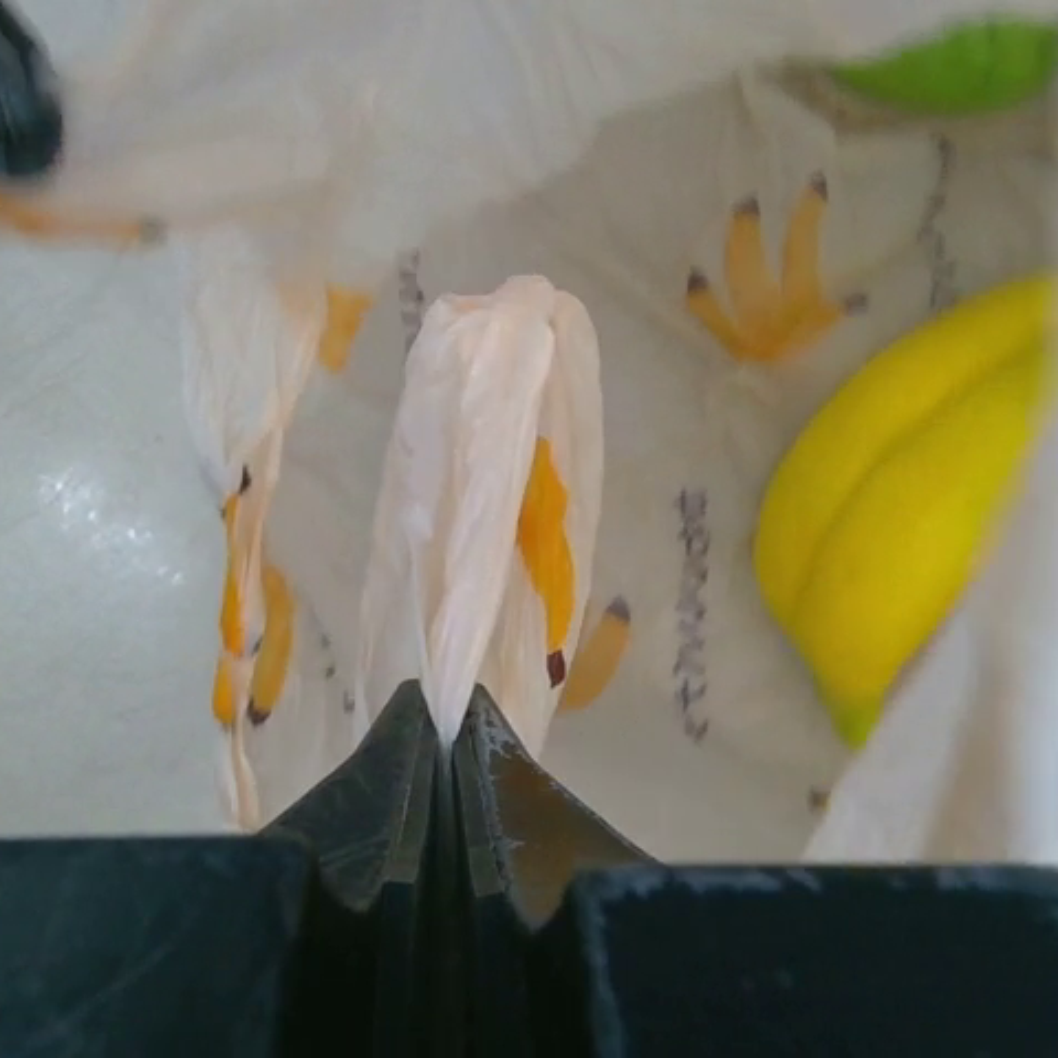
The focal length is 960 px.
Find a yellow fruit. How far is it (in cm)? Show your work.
Position in the image: (900, 468)
Edges: (794, 644), (1036, 278)
Size in the image = sqrt((1036 - 794)^2 + (644 - 278)^2) = 439 px
Actual size: about 11.9 cm
Distance from the camera = focal length * actual size / size in the image = 960 * 11.9 / 439 = 26.0 cm
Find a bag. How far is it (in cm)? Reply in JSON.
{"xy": [382, 155], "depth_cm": 29.4}
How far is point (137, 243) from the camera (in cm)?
30.3
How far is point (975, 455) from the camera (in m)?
0.228
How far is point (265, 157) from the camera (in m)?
0.297
